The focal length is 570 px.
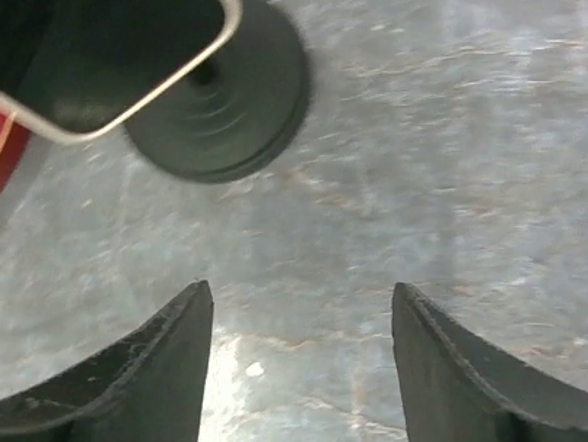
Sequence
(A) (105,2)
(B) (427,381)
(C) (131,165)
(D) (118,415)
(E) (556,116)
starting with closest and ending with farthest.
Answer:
(D) (118,415), (B) (427,381), (A) (105,2), (E) (556,116), (C) (131,165)

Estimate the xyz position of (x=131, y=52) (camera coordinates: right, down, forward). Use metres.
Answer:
(-0.051, -0.053, 0.180)

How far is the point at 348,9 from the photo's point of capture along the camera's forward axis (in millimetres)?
313

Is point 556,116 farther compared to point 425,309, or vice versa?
point 556,116

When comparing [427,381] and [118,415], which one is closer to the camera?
[118,415]

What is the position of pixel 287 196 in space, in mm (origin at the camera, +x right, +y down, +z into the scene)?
(-3, -13, 303)

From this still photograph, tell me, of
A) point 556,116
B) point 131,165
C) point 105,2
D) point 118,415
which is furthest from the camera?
point 131,165

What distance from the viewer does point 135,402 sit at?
84mm

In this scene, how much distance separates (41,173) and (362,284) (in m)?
0.20

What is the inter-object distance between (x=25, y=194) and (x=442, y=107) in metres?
0.24

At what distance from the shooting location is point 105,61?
0.585 feet

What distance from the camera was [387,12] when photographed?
0.31m

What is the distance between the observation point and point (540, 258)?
26.9 cm

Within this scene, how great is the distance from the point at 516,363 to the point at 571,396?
0.02 meters

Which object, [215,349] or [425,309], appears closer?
[425,309]

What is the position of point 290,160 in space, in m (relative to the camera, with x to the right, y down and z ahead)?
(-0.002, -0.033, 0.305)

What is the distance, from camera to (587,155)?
272mm

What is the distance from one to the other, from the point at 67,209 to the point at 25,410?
27.8 centimetres

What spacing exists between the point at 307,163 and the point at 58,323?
0.17m

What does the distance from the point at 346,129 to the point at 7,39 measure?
18.2 cm

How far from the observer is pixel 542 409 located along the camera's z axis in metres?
0.07

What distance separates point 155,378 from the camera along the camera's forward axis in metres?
0.10

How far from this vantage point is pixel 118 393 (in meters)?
0.08
